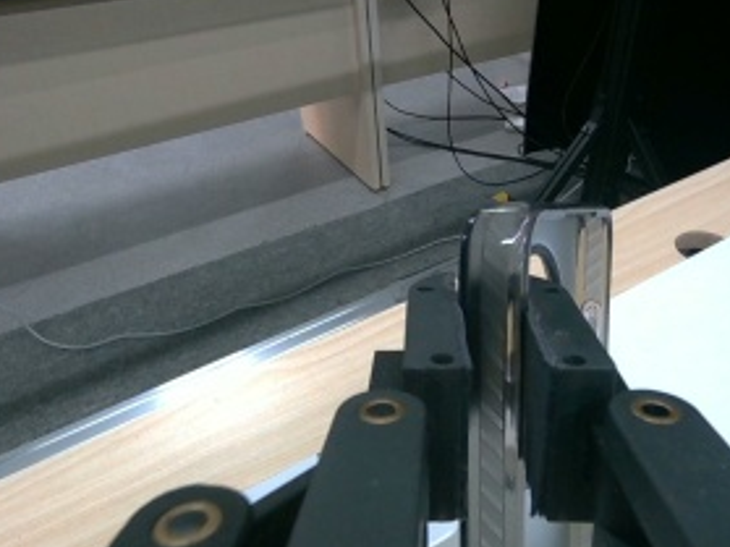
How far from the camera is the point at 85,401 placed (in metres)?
1.28

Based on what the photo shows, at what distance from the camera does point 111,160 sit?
2.19 m

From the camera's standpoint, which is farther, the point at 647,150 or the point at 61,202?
the point at 61,202

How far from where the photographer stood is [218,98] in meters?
1.47

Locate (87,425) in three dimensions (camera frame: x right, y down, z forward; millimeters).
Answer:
(-559, 310, 1218)

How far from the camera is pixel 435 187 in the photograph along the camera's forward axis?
5.997ft

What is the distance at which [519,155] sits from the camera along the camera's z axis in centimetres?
193.0

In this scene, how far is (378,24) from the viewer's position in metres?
1.53

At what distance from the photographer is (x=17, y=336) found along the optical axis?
1.46m

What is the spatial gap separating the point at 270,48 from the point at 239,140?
2.665ft

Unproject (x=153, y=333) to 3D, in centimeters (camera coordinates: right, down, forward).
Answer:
(-50.1, 14.5, 142.0)

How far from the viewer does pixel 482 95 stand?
2.36 m

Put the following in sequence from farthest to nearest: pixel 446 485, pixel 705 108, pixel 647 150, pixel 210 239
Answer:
pixel 210 239
pixel 647 150
pixel 705 108
pixel 446 485

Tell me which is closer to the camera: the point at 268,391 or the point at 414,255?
the point at 268,391

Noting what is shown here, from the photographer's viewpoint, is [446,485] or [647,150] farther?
[647,150]

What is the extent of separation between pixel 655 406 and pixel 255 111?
156.2 centimetres

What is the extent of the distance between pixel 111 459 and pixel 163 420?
0.113 feet

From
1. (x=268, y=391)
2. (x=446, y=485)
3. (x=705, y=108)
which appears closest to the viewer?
(x=446, y=485)

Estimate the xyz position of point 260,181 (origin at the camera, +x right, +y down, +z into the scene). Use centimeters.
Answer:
(-34.3, -30.6, 196.0)

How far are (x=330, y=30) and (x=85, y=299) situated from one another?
3.092 ft

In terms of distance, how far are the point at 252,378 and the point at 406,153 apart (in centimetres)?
172.7

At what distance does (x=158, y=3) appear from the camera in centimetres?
129.8

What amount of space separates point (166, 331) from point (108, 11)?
71.0 cm
